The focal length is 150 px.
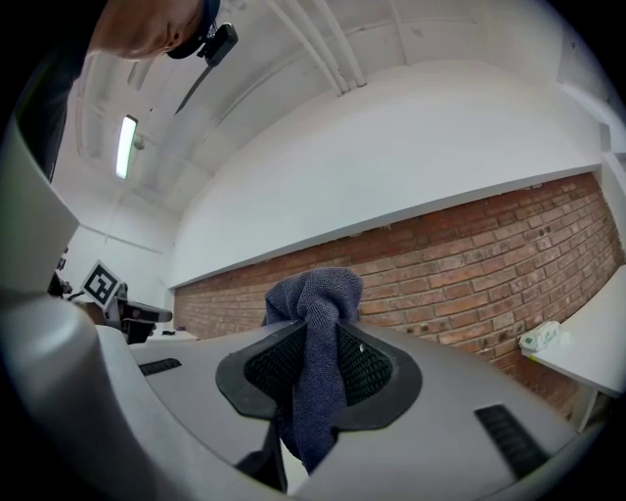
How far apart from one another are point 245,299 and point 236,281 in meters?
0.208

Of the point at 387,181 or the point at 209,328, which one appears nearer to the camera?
the point at 387,181

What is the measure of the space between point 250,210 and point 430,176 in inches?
41.65

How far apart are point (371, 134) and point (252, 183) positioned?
3.065 ft

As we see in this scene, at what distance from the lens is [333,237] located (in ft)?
2.262

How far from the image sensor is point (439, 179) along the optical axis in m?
0.447

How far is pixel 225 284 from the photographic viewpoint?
1193 mm

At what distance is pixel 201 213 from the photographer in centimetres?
169.3

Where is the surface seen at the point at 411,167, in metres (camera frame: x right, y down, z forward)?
(0.381, -0.338, 0.511)

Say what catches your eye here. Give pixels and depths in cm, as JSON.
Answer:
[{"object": "cloth", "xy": [316, 362], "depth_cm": 9.0}]

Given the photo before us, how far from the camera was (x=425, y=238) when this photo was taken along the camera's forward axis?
1.831 feet

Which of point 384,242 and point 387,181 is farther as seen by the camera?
point 384,242

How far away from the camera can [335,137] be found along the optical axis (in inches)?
30.42

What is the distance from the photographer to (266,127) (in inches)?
57.55

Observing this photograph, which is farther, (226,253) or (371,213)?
(226,253)

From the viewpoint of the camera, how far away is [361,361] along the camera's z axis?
7.2cm

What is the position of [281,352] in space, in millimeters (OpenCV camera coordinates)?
(-22, 60, 73)

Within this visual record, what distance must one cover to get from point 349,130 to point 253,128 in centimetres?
144.4
